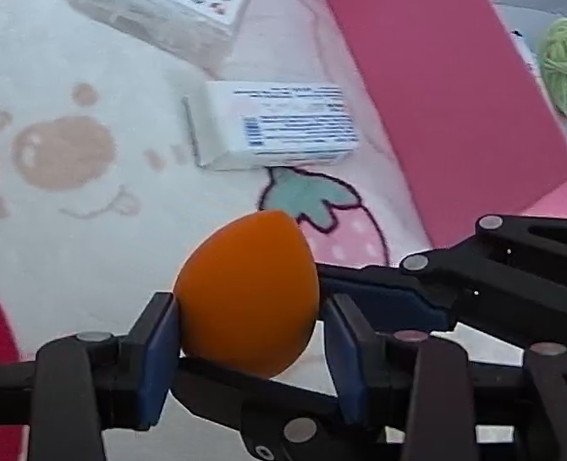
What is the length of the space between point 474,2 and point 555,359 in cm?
23.8

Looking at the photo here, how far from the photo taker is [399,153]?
0.359 metres

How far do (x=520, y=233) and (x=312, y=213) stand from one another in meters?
0.156

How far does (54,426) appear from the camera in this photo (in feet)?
0.250

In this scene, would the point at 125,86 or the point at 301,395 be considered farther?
the point at 125,86

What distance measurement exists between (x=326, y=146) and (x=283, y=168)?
0.025 m

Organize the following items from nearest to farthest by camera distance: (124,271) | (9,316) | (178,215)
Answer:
(9,316), (124,271), (178,215)

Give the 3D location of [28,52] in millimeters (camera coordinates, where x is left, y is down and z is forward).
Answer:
(123, -85, 279)

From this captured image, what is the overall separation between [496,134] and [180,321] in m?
0.204

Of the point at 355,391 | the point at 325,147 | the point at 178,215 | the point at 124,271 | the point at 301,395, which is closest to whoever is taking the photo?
the point at 355,391

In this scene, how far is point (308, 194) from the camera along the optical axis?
321mm

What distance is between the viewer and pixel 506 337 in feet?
0.512

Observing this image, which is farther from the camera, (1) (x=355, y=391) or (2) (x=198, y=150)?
(2) (x=198, y=150)

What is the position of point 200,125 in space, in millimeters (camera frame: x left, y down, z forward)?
(40, -50, 301)

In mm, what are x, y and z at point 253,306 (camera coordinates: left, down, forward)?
(7, 18, 146)

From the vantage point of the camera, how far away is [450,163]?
0.324 meters

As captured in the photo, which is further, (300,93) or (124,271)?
(300,93)

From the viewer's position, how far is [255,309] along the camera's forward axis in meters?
0.146

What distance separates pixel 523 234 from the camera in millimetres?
169

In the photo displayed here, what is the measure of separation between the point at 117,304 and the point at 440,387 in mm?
187

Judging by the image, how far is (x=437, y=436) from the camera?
0.252 ft

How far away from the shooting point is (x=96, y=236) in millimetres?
262

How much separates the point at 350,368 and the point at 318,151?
0.677ft
